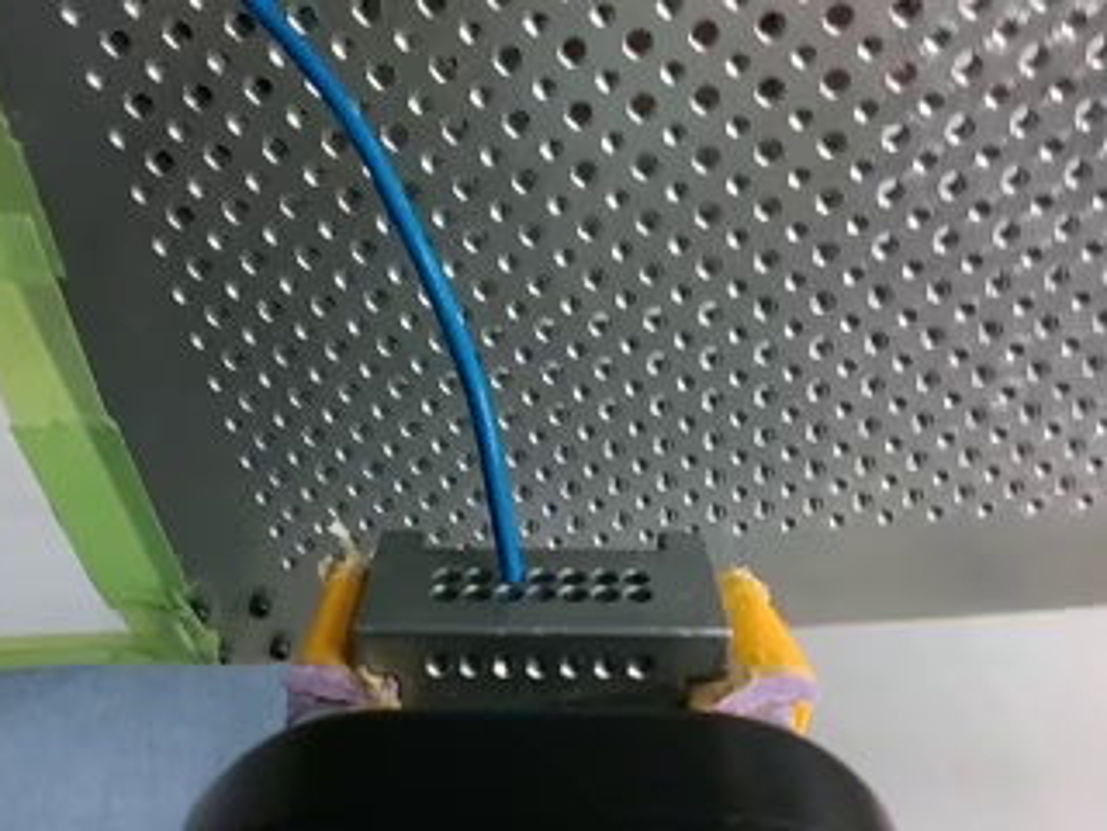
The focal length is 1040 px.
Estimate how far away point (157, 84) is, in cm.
33.2
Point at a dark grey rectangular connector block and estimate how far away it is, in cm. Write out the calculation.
Location: (600, 635)
Endpoints: (358, 619), (724, 619)
Span in pixels = 724 - 358 = 366 px
Physical span: about 4.4 cm
Depth = focal length * physical span / span in pixels = 1040 * 4.4 / 366 = 12.5 cm
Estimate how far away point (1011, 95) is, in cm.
32.7
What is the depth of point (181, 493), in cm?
44.2
